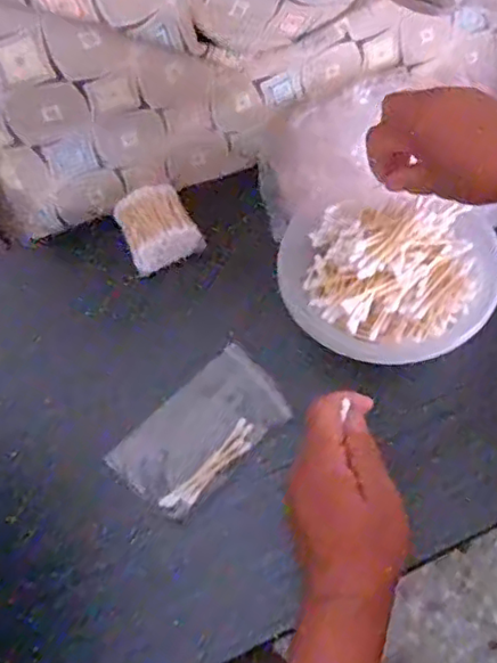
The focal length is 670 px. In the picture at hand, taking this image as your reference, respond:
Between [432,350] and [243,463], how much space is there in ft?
0.52

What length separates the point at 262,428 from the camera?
0.51 metres

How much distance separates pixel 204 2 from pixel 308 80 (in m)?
0.13

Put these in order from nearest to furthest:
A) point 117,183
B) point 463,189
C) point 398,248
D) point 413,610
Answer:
point 463,189 < point 398,248 < point 117,183 < point 413,610

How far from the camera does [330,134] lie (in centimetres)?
56.2

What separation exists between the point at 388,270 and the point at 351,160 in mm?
118

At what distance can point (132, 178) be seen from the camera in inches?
23.96

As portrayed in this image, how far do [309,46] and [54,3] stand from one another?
8.89 inches

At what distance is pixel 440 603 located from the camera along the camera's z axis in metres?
0.87

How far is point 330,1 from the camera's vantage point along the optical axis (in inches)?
20.70

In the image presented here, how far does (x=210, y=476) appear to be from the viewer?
0.50m

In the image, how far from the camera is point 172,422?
51.7 cm

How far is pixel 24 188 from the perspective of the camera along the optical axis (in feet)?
1.87

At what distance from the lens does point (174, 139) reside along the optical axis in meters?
0.59

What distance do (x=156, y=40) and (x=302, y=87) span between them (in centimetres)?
15.7

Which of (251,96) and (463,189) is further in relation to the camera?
(251,96)

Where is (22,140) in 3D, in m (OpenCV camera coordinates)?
(-0.179, -0.153, 0.535)

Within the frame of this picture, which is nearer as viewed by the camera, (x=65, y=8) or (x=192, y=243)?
(x=65, y=8)

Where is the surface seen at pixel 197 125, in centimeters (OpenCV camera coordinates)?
(-4.5, -18.3, 58.1)

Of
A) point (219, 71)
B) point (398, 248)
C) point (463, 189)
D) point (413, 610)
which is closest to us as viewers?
point (463, 189)

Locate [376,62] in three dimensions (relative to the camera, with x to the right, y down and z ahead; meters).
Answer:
(0.122, -0.258, 0.600)

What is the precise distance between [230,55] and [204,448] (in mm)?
317

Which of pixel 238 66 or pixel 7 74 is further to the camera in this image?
pixel 238 66
